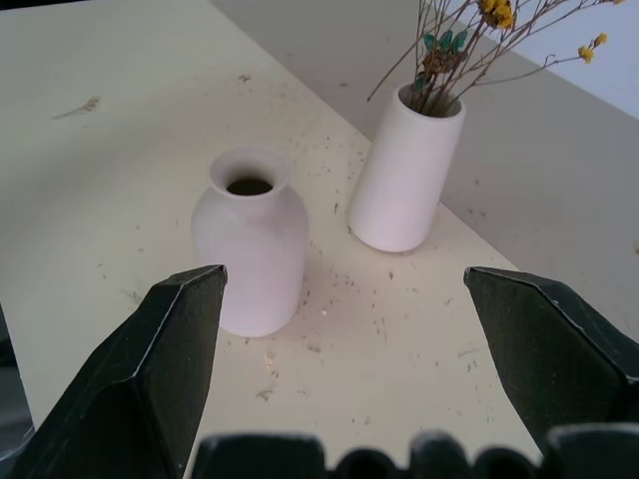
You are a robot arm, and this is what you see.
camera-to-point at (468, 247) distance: 16 in
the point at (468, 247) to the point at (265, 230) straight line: 10 in
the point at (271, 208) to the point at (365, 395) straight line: 7 in
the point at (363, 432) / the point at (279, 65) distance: 20 in
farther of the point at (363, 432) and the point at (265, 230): The point at (363, 432)
